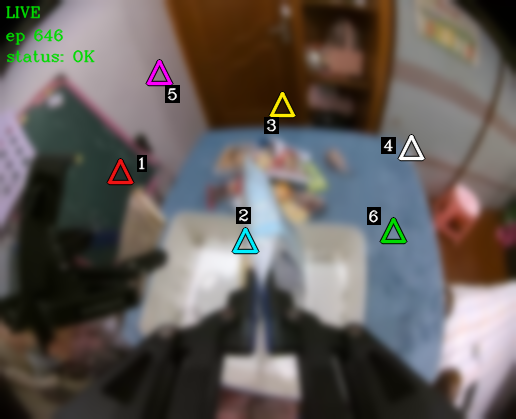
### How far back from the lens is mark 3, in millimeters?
1400 mm

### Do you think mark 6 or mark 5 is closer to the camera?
mark 6

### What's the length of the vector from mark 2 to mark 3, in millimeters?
1611 mm

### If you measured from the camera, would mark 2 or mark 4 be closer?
mark 2

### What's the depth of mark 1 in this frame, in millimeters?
599 mm

